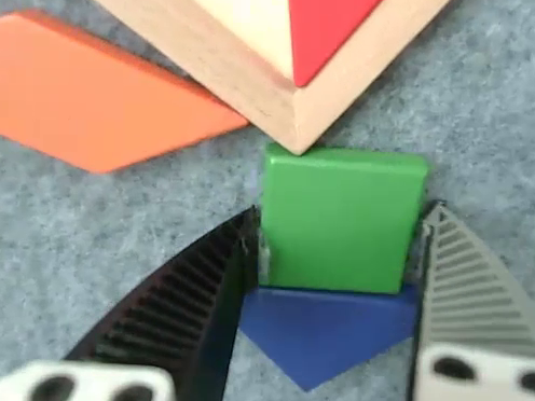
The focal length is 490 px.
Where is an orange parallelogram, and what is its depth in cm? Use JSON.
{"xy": [74, 97], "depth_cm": 9.6}
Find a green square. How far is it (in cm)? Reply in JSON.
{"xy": [342, 217], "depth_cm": 10.7}
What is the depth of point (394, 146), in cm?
11.1
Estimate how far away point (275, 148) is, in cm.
10.6
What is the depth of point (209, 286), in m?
0.099
